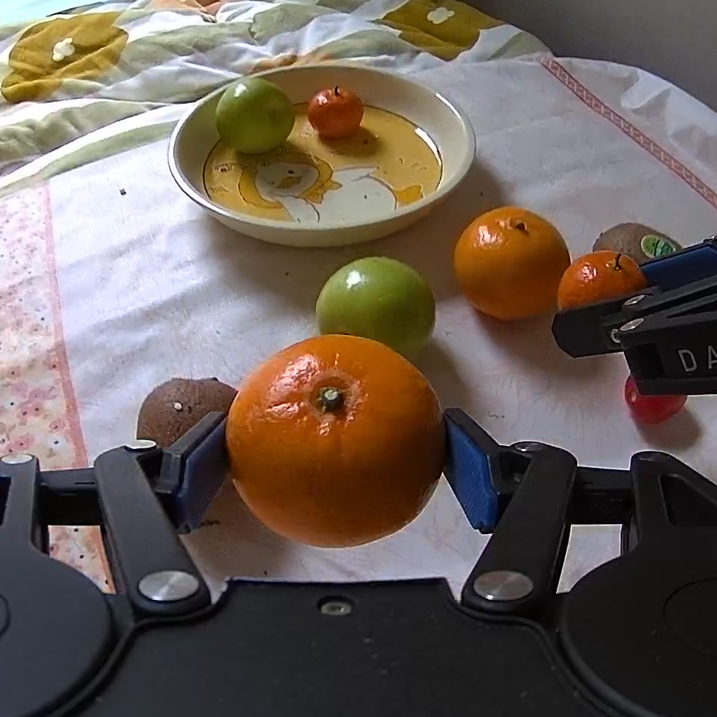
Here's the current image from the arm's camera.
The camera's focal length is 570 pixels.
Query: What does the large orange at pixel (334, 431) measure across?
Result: I'd estimate 52 millimetres.
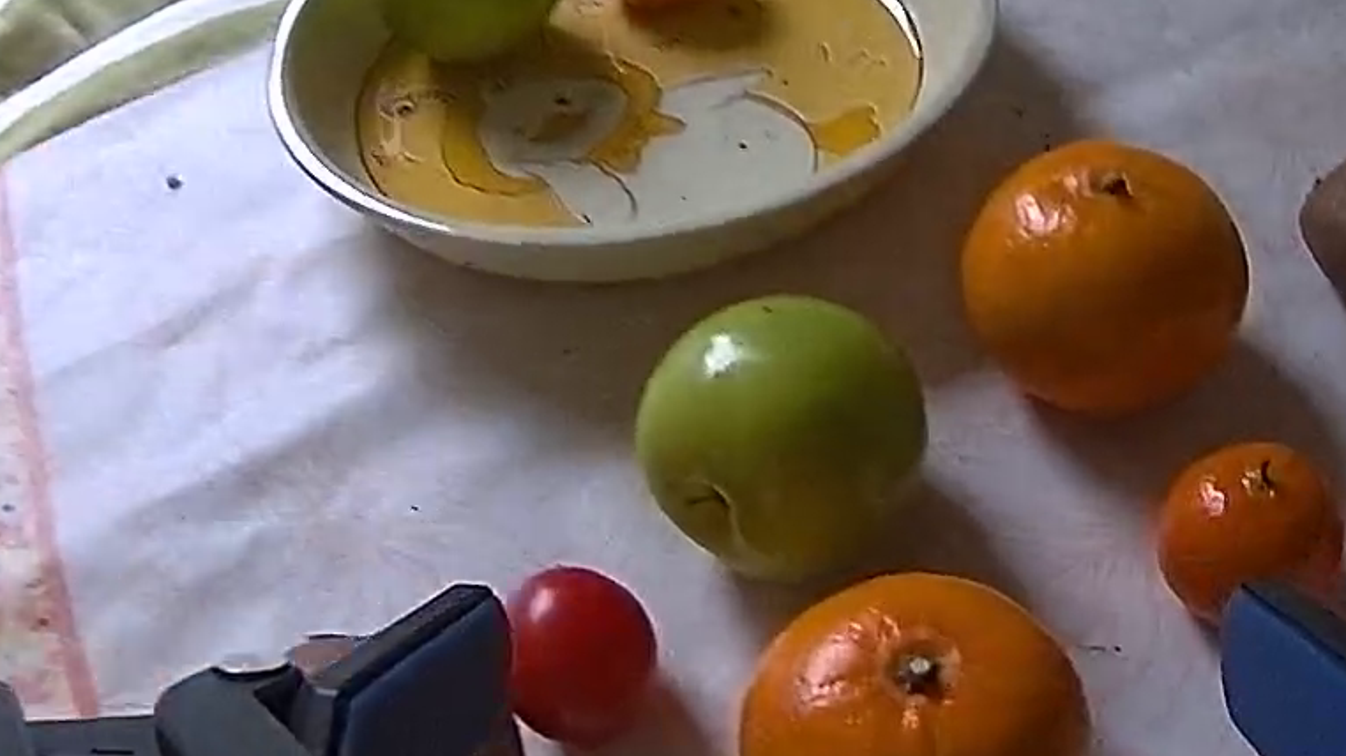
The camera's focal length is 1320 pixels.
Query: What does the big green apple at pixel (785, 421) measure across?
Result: I'd estimate 50 millimetres.
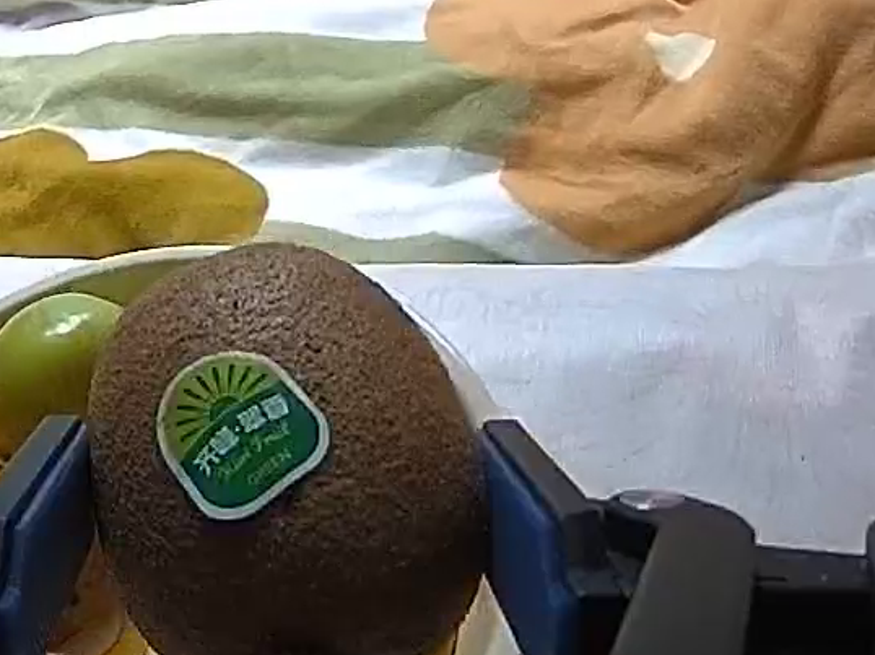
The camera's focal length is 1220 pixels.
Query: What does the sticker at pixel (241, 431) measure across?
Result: I'd estimate 16 millimetres.
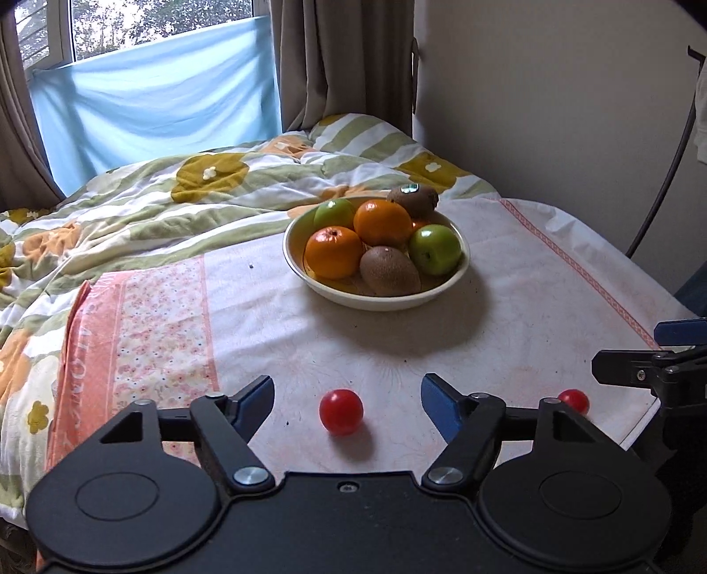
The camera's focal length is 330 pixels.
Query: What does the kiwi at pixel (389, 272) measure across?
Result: I'd estimate 54 millimetres.
